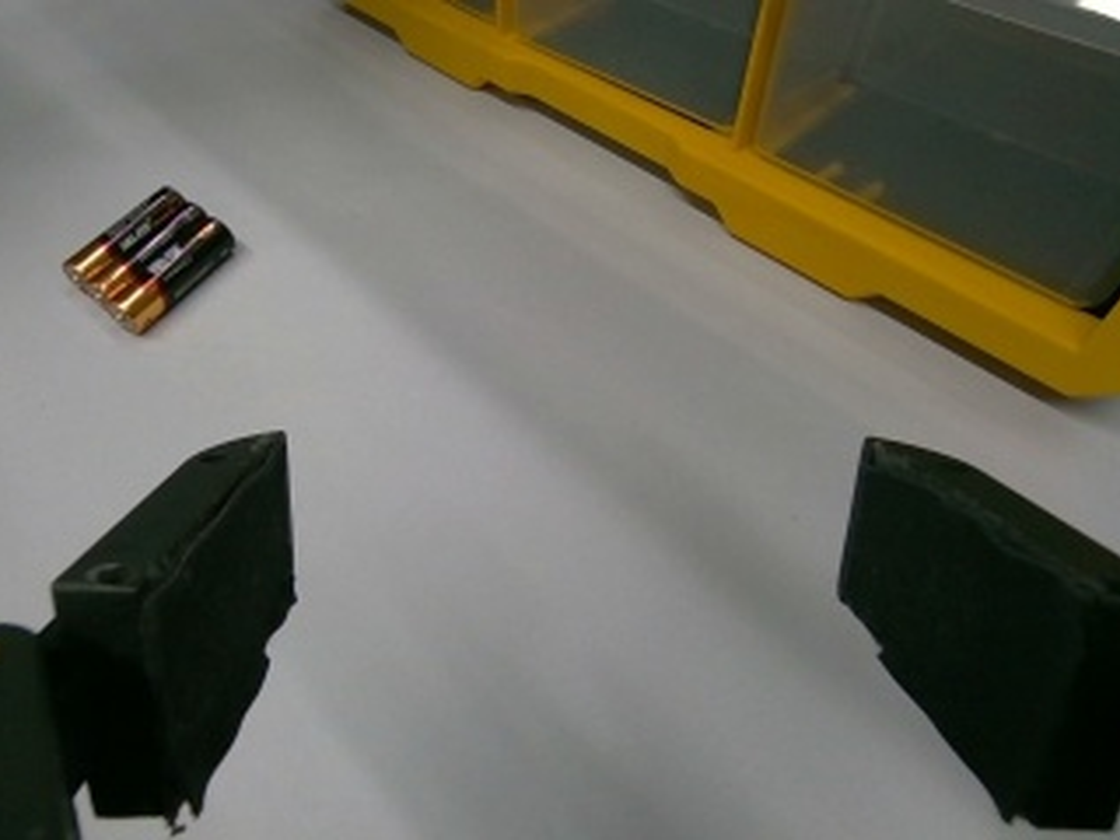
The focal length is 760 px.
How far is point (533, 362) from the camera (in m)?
0.24
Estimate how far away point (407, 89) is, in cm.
34.3
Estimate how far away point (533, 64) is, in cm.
30.4
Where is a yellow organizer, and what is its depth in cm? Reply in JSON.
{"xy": [960, 148], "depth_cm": 21.0}
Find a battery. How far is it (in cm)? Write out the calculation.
Position in the image: (92, 264)
Endpoints: (77, 284), (171, 190)
Size in pixels = sqrt((171 - 77)**2 + (284 - 190)**2) = 133 px
True size ~ 4.9 cm
Distance from the camera = focal length * true size / size in pixels = 760 * 4.9 / 133 = 28.0 cm
